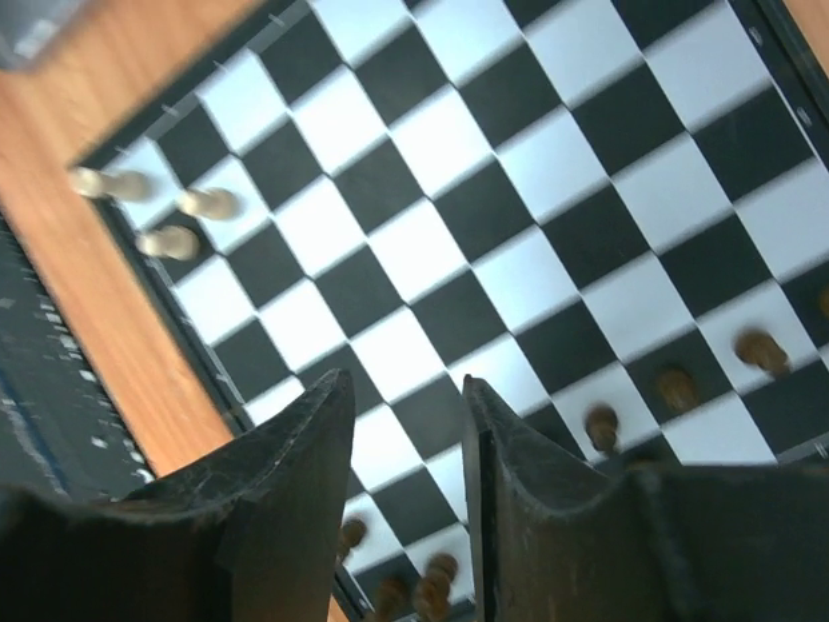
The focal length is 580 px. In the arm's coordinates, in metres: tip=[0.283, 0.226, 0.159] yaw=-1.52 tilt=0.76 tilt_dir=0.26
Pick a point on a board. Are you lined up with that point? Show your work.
Board: at (557, 187)
Going straight down, the gripper lands at: (468, 320)
Offset right in the picture ≈ 0.039 m
Offset up in the picture ≈ 0.059 m
Picture right, in the arm's axes = (cos(yaw), sin(yaw)) = (cos(-1.52), sin(-1.52)) = (0.051, -0.999)
Picture up, in the arm's axes = (-sin(yaw), cos(yaw)) = (0.999, 0.051)
Move = offset right · picture right + offset up · picture up = 0.039 · (0.051, -0.999) + 0.059 · (0.999, 0.051) = (0.061, -0.036) m
New position = tip + move = (0.283, 0.226) + (0.061, -0.036) = (0.344, 0.190) m
Length of the move = √(0.061² + (-0.036)²) = 0.071 m
Lined up (within 0.02 m)? 0.071 ≥ 0.02, so no
